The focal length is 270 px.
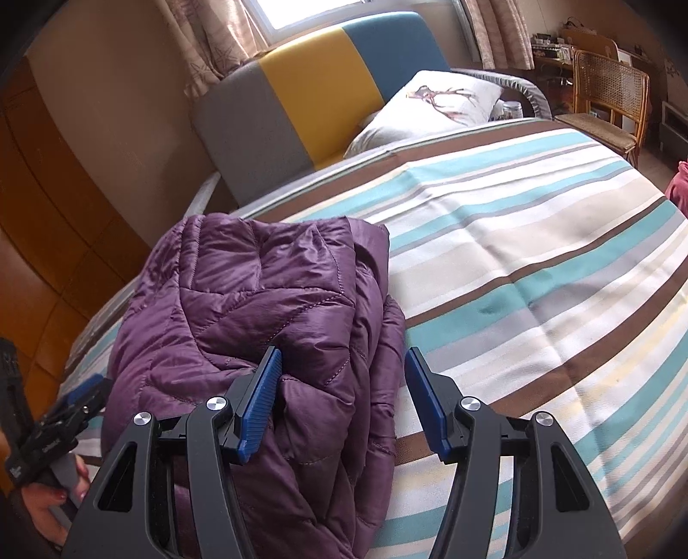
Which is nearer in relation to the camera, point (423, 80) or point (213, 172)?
point (423, 80)

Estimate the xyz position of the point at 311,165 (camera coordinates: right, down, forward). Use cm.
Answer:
(-12.8, -49.7, 100.6)

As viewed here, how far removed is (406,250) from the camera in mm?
236

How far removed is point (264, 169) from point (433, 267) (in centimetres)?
99.4

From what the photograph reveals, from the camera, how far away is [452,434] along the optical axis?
66 millimetres

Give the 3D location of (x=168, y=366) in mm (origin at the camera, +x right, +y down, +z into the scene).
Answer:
(-102, 47, 125)

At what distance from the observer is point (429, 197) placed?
26.8cm

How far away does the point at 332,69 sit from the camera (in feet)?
2.595

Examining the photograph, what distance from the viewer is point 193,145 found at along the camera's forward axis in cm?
112.6

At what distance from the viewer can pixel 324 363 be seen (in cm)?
12.2

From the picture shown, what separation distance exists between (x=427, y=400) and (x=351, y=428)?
0.057 meters

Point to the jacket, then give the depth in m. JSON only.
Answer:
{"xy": [258, 292], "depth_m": 0.156}

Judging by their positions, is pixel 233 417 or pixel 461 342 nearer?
pixel 233 417

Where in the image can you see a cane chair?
(610, 98)

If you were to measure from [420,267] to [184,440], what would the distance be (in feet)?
0.672

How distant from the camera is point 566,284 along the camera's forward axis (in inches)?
5.84

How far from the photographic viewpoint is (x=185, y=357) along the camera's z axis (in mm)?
130

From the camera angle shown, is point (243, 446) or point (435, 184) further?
point (435, 184)

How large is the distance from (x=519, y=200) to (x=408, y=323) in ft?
0.590
